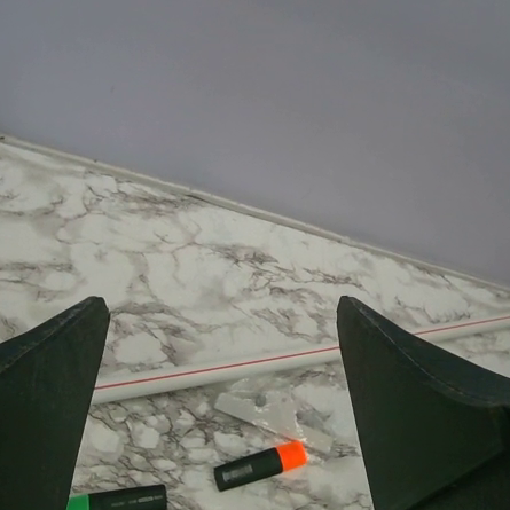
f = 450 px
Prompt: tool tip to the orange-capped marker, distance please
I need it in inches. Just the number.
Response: 15.5

